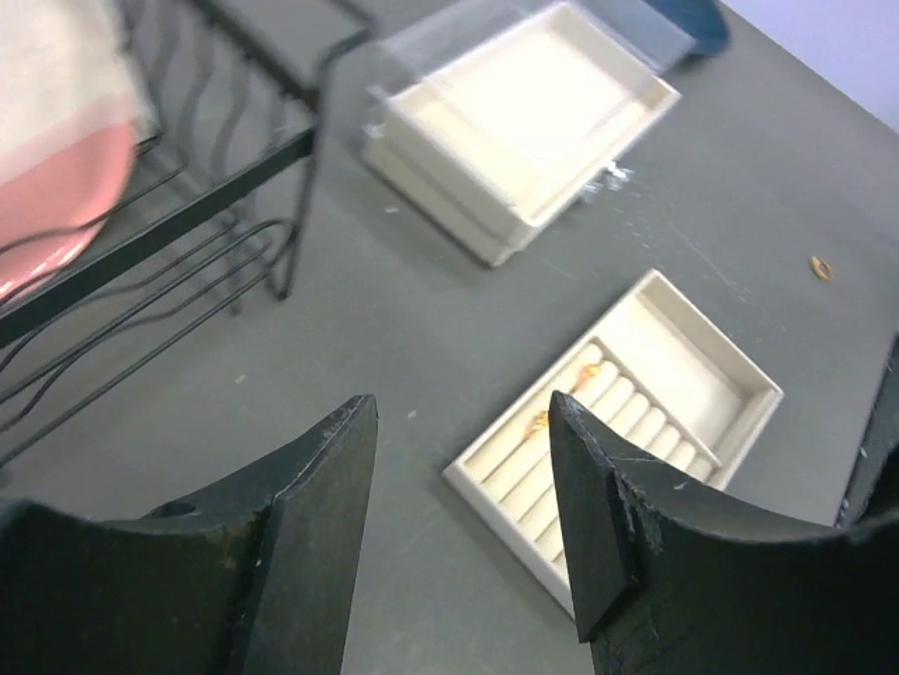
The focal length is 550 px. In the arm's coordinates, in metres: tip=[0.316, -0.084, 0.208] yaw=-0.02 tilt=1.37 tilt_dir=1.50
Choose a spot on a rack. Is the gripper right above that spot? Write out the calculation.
Rack: at (219, 151)
Where the gripper would land: (383, 526)
Gap right in the picture ≈ -0.138 m
Gap up in the picture ≈ 0.252 m
Picture right, in the arm's axes = (cos(yaw), sin(yaw)) = (cos(-0.02), sin(-0.02)) = (1.000, -0.020)
Picture up, in the arm's axes = (-sin(yaw), cos(yaw)) = (0.020, 1.000)
Move = gap right × picture right + gap up × picture up = -0.138 × (1.000, -0.020) + 0.252 × (0.020, 1.000) = (-0.133, 0.255) m
Target = tip + move = (0.316, -0.084) + (-0.133, 0.255) = (0.183, 0.171) m
Length of the move = √((-0.133)² + 0.255²) = 0.288 m
Lined up (within 0.02 m)? 0.288 ≥ 0.02, so no
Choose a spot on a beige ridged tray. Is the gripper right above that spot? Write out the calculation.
Beige ridged tray: at (653, 369)
Where the gripper would land: (383, 526)
Gap right in the picture ≈ 0.194 m
Gap up in the picture ≈ 0.121 m
Picture right, in the arm's axes = (cos(yaw), sin(yaw)) = (cos(-0.02), sin(-0.02)) = (1.000, -0.020)
Picture up, in the arm's axes = (-sin(yaw), cos(yaw)) = (0.020, 1.000)
Move = gap right × picture right + gap up × picture up = 0.194 × (1.000, -0.020) + 0.121 × (0.020, 1.000) = (0.196, 0.117) m
Target = tip + move = (0.316, -0.084) + (0.196, 0.117) = (0.512, 0.033) m
Length of the move = √(0.196² + 0.117²) = 0.228 m
Lined up (within 0.02 m)? 0.228 ≥ 0.02, so no
